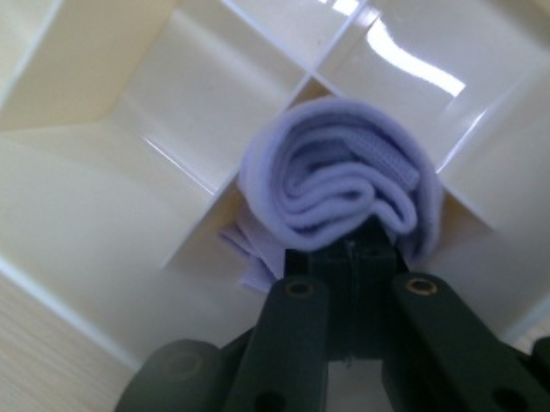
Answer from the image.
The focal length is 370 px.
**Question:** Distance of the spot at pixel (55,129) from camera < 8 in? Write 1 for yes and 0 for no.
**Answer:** 1

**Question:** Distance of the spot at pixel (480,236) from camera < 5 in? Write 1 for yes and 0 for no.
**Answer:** 1

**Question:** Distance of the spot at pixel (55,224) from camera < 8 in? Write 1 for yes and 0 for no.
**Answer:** 1

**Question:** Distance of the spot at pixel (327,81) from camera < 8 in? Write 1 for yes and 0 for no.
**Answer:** 1

